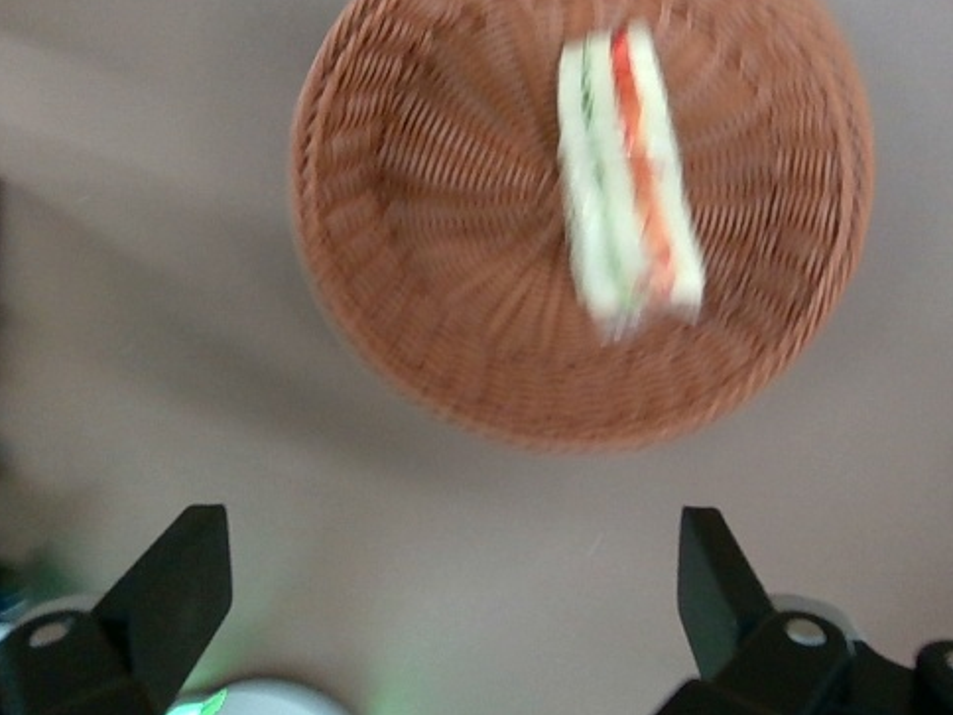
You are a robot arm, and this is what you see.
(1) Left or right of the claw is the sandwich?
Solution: right
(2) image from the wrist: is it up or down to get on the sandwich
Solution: up
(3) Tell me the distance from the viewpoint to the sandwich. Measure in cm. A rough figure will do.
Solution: 34
